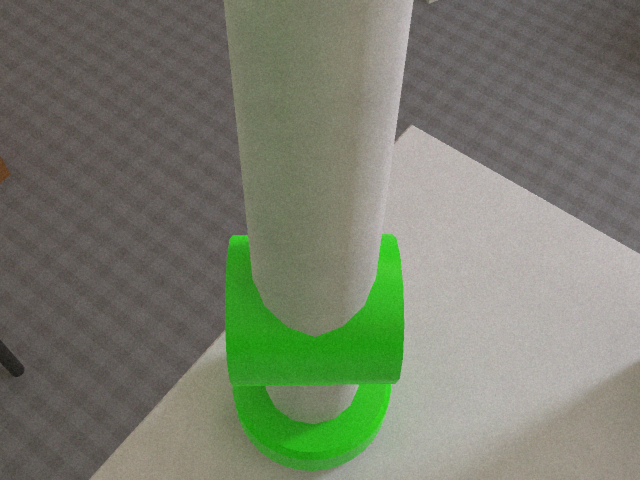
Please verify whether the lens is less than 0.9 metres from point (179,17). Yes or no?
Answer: no
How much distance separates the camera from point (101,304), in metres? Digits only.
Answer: 1.59
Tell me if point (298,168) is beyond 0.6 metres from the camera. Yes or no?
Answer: no
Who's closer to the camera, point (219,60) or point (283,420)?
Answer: point (283,420)
